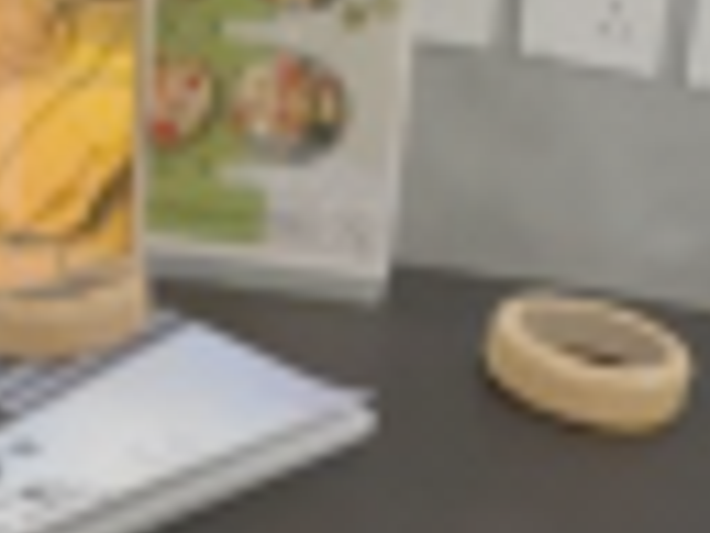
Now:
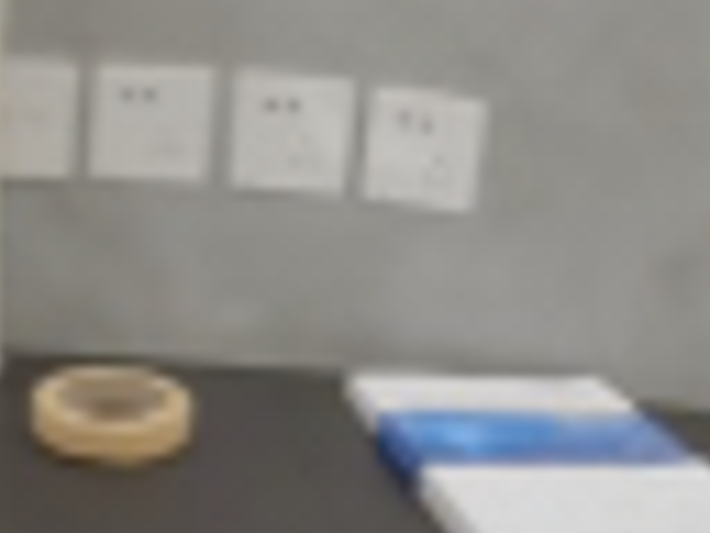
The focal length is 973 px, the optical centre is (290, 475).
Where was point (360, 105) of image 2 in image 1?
out of view
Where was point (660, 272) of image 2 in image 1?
out of view
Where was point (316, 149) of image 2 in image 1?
out of view
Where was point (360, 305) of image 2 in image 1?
out of view
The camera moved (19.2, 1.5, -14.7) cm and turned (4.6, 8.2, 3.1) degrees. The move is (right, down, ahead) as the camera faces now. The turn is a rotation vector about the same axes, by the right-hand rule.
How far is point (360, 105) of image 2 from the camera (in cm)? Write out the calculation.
Match in image 1: out of view, so can't triangulate
Depth ≈ 69.1 cm
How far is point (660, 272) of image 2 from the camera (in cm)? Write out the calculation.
Match in image 1: out of view, so can't triangulate
Depth ≈ 75.9 cm
